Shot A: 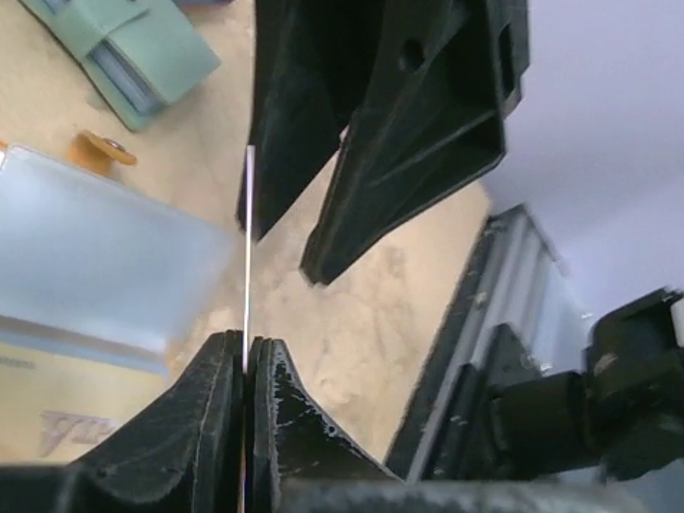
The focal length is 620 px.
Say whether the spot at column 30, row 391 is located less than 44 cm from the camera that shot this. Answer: yes
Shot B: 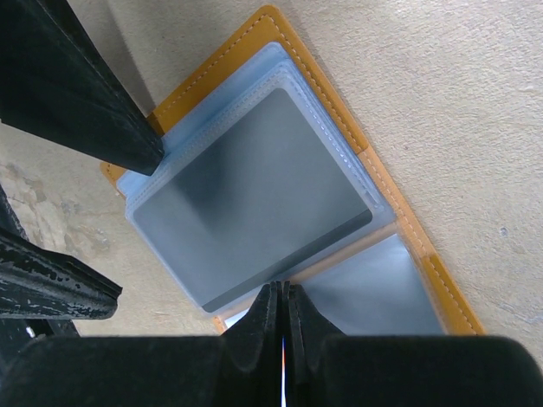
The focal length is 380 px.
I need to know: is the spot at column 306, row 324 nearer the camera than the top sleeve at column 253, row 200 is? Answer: yes
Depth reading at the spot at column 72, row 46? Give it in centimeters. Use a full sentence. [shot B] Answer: Seen from the camera, the spot at column 72, row 46 lies at a depth of 10.8 cm.
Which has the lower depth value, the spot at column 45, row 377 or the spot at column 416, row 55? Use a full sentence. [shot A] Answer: In the comparison between the spot at column 45, row 377 and the spot at column 416, row 55, the closer to the camera is the spot at column 416, row 55.
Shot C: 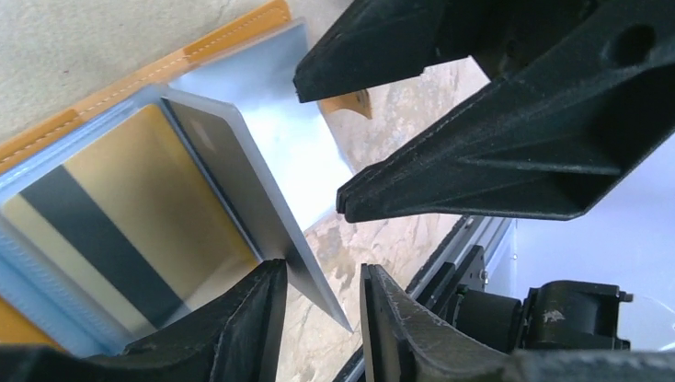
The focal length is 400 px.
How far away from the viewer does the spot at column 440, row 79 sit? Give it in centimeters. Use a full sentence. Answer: Relative to the camera, the spot at column 440, row 79 sits at a depth of 35.8 cm.
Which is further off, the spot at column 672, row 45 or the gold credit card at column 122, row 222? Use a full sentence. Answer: Of the spot at column 672, row 45 and the gold credit card at column 122, row 222, the one sitting further away is the gold credit card at column 122, row 222.
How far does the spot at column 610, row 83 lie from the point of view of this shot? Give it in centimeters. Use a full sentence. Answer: The spot at column 610, row 83 lies at roughly 8.6 cm from the camera.
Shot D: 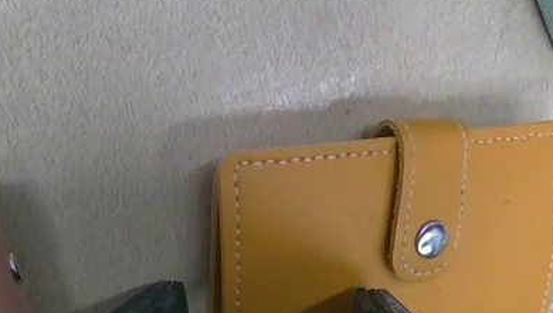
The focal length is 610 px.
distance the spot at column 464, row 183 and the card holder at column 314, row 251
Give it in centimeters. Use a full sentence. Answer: The real-world distance between the spot at column 464, row 183 and the card holder at column 314, row 251 is approximately 4.1 cm.
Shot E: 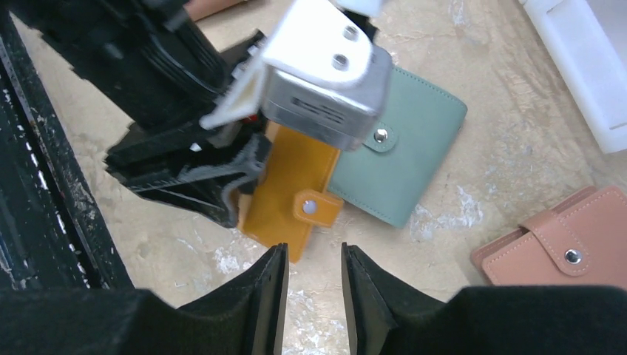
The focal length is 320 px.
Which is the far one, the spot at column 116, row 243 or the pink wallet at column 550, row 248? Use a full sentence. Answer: Comparing the spot at column 116, row 243 with the pink wallet at column 550, row 248, the object at greater depth is the spot at column 116, row 243.
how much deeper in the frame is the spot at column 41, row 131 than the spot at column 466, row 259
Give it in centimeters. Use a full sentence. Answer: The range offset of the spot at column 41, row 131 beyond the spot at column 466, row 259 is 5.6 cm.
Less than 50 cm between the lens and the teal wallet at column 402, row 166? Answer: yes
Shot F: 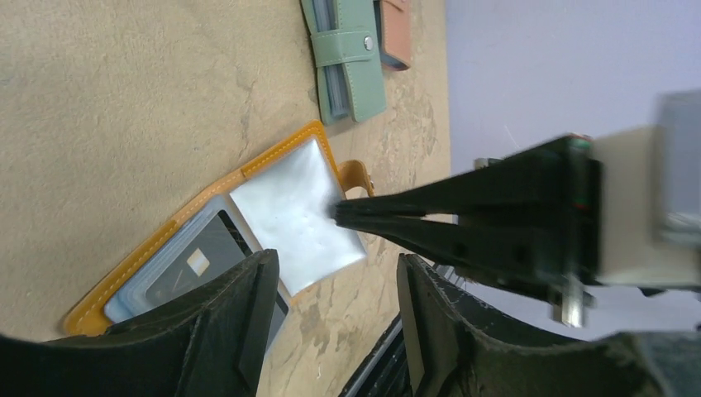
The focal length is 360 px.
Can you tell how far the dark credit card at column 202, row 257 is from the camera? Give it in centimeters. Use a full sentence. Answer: Measured from the camera, the dark credit card at column 202, row 257 is 16.9 cm away.
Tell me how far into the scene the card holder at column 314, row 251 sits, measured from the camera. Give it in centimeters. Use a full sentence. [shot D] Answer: From where the picture was taken, the card holder at column 314, row 251 is about 13.9 cm away.
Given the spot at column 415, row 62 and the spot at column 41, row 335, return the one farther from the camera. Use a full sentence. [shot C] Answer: For the spot at column 415, row 62 versus the spot at column 41, row 335, the deeper object is the spot at column 415, row 62.
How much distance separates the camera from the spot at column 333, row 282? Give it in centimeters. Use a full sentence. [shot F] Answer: The z-distance from the camera to the spot at column 333, row 282 is 29.4 cm.
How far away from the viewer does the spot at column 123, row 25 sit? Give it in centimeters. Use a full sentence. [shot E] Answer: The spot at column 123, row 25 lies at roughly 12.7 cm from the camera.
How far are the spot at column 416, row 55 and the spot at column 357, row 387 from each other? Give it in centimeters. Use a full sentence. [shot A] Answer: Between the spot at column 416, row 55 and the spot at column 357, row 387, the distance is 23.2 cm.
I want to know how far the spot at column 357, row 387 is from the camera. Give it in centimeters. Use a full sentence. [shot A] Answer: From the lens, the spot at column 357, row 387 is about 36.5 cm away.
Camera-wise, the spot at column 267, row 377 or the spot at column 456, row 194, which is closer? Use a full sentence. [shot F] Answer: The nearer to the camera, of the spot at column 267, row 377 and the spot at column 456, row 194, is the spot at column 456, row 194.
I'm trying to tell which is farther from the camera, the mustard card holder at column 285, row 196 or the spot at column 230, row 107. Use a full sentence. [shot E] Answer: Of the mustard card holder at column 285, row 196 and the spot at column 230, row 107, the one sitting further away is the mustard card holder at column 285, row 196.
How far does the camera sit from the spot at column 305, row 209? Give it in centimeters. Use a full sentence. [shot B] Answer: The depth of the spot at column 305, row 209 is 13.4 cm.
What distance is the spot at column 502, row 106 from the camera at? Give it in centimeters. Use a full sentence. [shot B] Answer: The camera sees the spot at column 502, row 106 at a depth of 11.1 cm.
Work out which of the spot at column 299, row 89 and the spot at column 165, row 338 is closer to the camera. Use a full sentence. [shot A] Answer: Of the spot at column 299, row 89 and the spot at column 165, row 338, the lower depth value goes to the spot at column 299, row 89.
